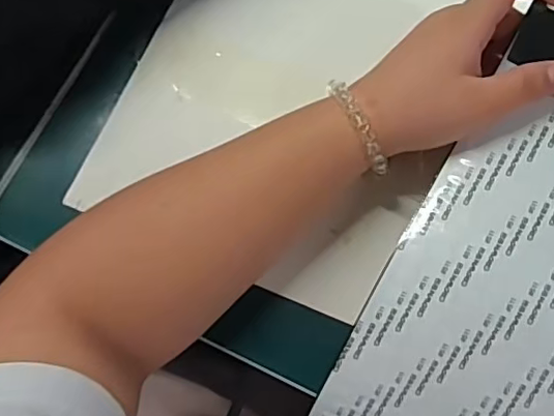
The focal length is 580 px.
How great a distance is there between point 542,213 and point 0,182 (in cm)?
31.2

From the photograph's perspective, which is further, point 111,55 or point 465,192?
point 111,55

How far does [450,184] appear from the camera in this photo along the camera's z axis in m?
0.299

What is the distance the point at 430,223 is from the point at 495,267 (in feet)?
0.132

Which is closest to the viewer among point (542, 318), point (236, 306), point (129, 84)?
point (542, 318)

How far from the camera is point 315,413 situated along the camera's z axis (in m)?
0.329

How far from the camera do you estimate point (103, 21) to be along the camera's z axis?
0.380m

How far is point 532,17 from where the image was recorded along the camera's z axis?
0.288m

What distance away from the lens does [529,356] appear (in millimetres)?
278

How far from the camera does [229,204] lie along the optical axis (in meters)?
0.301

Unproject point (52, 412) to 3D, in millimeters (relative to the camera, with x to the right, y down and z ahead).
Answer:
(-88, 82, 251)

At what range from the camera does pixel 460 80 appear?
28.0 cm

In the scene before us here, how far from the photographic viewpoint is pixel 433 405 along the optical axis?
29.8cm

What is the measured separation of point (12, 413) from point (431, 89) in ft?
0.749

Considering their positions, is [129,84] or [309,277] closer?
[309,277]

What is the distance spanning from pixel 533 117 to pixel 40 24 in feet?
0.930

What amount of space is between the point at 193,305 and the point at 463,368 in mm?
143

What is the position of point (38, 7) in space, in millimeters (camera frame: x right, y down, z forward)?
(-133, -114, 353)

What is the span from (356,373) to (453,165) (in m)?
0.122

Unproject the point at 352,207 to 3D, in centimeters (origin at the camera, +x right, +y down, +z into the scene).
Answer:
(4.5, 0.0, 33.9)

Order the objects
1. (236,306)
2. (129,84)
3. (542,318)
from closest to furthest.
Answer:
(542,318)
(236,306)
(129,84)

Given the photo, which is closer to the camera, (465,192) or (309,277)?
(465,192)

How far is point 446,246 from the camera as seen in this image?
0.959 feet
